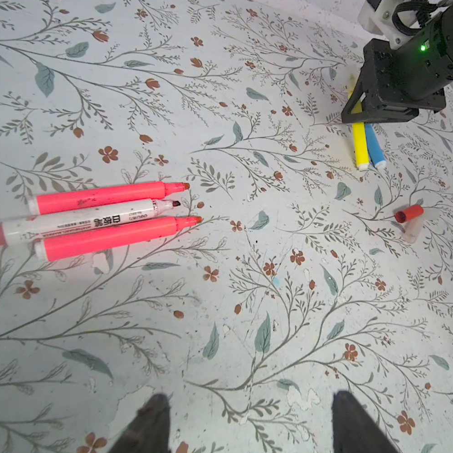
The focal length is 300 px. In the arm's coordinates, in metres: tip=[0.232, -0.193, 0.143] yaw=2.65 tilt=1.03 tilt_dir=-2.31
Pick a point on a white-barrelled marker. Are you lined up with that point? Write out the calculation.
White-barrelled marker: pixel (90, 222)
Where the gripper would land if it went straight down: (169, 417)
Offset right in the picture ≈ -0.076 m
Offset up in the picture ≈ 0.118 m
Picture right, in the arm's axes = (cos(yaw), sin(yaw)) = (cos(2.65), sin(2.65)) = (-0.882, 0.472)
Picture up, in the arm's axes = (-sin(yaw), cos(yaw)) = (-0.472, -0.882)
Move = offset right · picture right + offset up · picture up = -0.076 · (-0.882, 0.472) + 0.118 · (-0.472, -0.882) = (0.011, -0.140) m
Goal = tip + move = (0.232, -0.193) + (0.011, -0.140) = (0.243, -0.333) m
Length of the move = √(0.011² + (-0.140)²) = 0.140 m
Lined up (within 0.02 m)? 0.140 ≥ 0.02, so no
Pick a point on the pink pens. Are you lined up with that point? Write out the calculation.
Pink pens: pixel (109, 197)
Where the gripper would land if it went straight down: (169, 417)
Offset right in the picture ≈ -0.068 m
Offset up in the picture ≈ 0.143 m
Picture right, in the arm's axes = (cos(yaw), sin(yaw)) = (cos(2.65), sin(2.65)) = (-0.882, 0.472)
Picture up, in the arm's axes = (-sin(yaw), cos(yaw)) = (-0.472, -0.882)
Move = offset right · picture right + offset up · picture up = -0.068 · (-0.882, 0.472) + 0.143 · (-0.472, -0.882) = (-0.008, -0.158) m
Goal = tip + move = (0.232, -0.193) + (-0.008, -0.158) = (0.224, -0.351) m
Length of the move = √((-0.008)² + (-0.158)²) = 0.158 m
Lined up (within 0.02 m)? 0.158 ≥ 0.02, so no
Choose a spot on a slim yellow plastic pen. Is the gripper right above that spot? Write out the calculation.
Slim yellow plastic pen: pixel (360, 147)
Where the gripper would land if it went straight down: (169, 417)
Offset right in the picture ≈ 0.211 m
Offset up in the picture ≈ 0.297 m
Picture right, in the arm's axes = (cos(yaw), sin(yaw)) = (cos(2.65), sin(2.65)) = (-0.882, 0.472)
Picture up, in the arm's axes = (-sin(yaw), cos(yaw)) = (-0.472, -0.882)
Move = offset right · picture right + offset up · picture up = 0.211 · (-0.882, 0.472) + 0.297 · (-0.472, -0.882) = (-0.326, -0.162) m
Goal = tip + move = (0.232, -0.193) + (-0.326, -0.162) = (-0.094, -0.355) m
Length of the move = √((-0.326)² + (-0.162)²) = 0.364 m
Lined up (within 0.02 m)? 0.364 ≥ 0.02, so no
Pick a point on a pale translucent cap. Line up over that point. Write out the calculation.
Pale translucent cap: pixel (410, 235)
Where the gripper would land if it went straight down: (169, 417)
Offset right in the picture ≈ 0.272 m
Offset up in the picture ≈ 0.187 m
Picture right, in the arm's axes = (cos(yaw), sin(yaw)) = (cos(2.65), sin(2.65)) = (-0.882, 0.472)
Picture up, in the arm's axes = (-sin(yaw), cos(yaw)) = (-0.472, -0.882)
Move = offset right · picture right + offset up · picture up = 0.272 · (-0.882, 0.472) + 0.187 · (-0.472, -0.882) = (-0.328, -0.037) m
Goal = tip + move = (0.232, -0.193) + (-0.328, -0.037) = (-0.096, -0.230) m
Length of the move = √((-0.328)² + (-0.037)²) = 0.330 m
Lined up before the move (within 0.02 m)? 0.330 ≥ 0.02, so no
